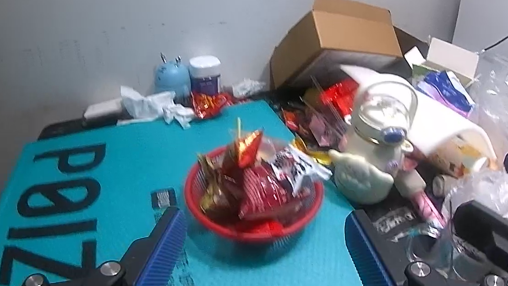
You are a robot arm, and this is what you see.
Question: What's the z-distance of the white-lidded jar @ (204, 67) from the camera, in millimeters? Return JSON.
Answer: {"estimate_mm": 601}

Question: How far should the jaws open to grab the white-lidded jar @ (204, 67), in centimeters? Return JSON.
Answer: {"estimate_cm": 7}

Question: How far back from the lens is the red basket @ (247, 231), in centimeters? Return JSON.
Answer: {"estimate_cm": 30}

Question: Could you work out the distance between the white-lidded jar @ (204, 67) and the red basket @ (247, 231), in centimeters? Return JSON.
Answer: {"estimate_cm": 41}

